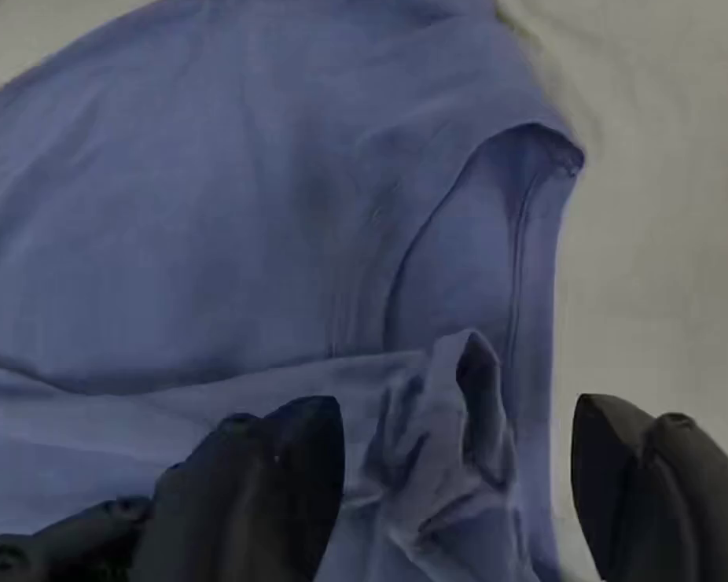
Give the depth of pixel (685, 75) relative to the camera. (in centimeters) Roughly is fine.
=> 16 cm
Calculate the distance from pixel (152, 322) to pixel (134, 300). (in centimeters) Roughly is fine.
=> 2 cm
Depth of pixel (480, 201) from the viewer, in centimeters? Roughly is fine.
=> 17 cm
